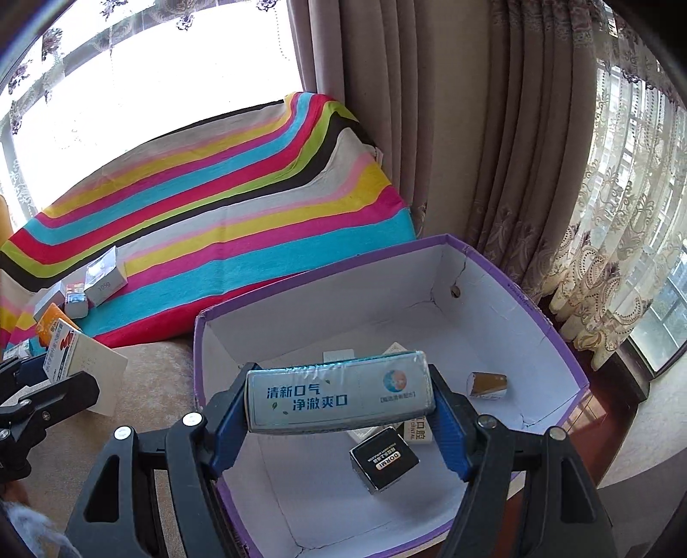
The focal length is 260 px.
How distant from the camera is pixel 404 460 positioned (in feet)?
0.54

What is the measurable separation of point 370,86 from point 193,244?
1.371 feet

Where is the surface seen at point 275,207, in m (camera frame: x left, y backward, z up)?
(0.099, -0.392, 0.140)

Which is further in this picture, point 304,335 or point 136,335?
point 304,335

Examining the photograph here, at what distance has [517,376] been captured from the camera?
24.7 centimetres

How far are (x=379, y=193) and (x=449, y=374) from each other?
26.1cm

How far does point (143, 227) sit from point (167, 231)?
110 mm

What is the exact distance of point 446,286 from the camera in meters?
0.34

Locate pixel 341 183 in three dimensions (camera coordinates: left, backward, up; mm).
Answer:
(-5, -398, 183)

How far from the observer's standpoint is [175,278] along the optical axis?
11.33 inches

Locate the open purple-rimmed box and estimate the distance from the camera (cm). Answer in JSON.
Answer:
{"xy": [537, 318], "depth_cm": 21.1}

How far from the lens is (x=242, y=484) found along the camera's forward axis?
0.550ft

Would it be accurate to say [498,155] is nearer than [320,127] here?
No

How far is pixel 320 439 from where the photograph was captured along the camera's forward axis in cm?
25.3

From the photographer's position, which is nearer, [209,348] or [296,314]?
[209,348]

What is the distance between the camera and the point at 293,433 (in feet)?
0.29

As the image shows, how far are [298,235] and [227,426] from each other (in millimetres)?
282

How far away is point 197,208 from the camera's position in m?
0.43
